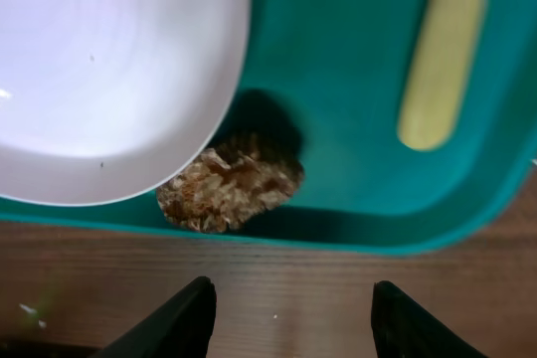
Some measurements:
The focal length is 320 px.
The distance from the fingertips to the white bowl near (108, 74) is 0.11 metres.
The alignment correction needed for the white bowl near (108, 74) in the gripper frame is 0.07 metres left and 0.05 metres up.
